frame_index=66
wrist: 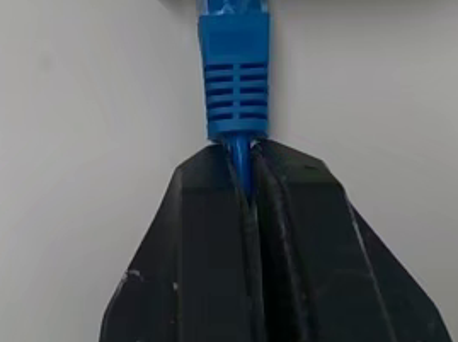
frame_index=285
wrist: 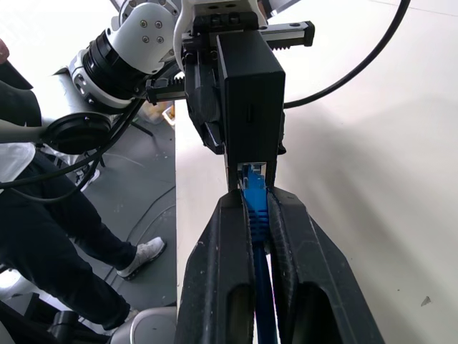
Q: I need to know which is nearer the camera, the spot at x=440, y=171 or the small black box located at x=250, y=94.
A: Should be the small black box located at x=250, y=94.
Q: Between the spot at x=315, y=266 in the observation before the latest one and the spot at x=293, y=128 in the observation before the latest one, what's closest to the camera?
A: Looks like the spot at x=315, y=266 in the observation before the latest one.
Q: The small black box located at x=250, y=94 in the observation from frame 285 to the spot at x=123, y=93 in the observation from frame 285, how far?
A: Around 8.4 in, point to point.
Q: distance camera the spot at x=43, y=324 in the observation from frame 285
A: The depth is 23.5 in.
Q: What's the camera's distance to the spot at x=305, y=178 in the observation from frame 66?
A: Roughly 3.2 in from the viewpoint.
